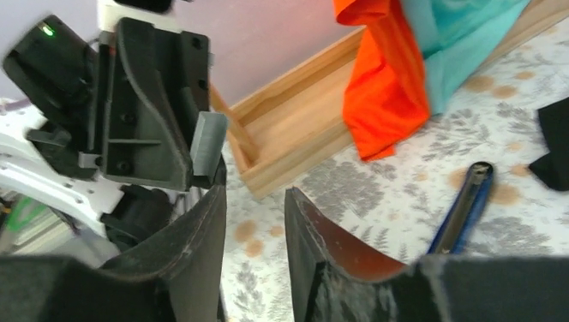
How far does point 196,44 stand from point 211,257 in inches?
7.32

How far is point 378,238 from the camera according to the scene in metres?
0.45

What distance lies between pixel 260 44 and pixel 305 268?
2.233ft

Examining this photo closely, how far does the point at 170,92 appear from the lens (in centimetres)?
23.3

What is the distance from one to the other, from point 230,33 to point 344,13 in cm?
35.4

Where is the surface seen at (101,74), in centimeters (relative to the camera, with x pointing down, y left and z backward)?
(-5.5, 11.6, -22.5)

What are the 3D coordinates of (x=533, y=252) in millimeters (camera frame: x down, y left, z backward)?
(86, -233, -367)

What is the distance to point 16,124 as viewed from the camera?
35.1 centimetres

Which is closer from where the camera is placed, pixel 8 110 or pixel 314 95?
pixel 8 110

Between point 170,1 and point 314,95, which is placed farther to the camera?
point 314,95

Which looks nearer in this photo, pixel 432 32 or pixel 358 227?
pixel 358 227

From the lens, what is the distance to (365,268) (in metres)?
0.07

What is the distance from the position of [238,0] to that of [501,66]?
0.44 metres

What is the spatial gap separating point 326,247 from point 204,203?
49mm

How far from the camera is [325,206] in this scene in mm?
517

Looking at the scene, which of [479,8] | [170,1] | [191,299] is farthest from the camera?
[479,8]

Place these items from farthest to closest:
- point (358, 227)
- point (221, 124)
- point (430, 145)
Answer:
point (430, 145) → point (358, 227) → point (221, 124)

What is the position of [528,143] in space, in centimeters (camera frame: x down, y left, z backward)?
(-2.1, -28.3, -44.9)

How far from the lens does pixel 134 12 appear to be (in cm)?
23.7

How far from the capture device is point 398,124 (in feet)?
1.73

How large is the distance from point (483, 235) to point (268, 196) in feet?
0.97

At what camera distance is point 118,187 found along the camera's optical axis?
0.46m

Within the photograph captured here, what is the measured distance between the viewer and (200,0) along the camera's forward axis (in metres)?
0.63
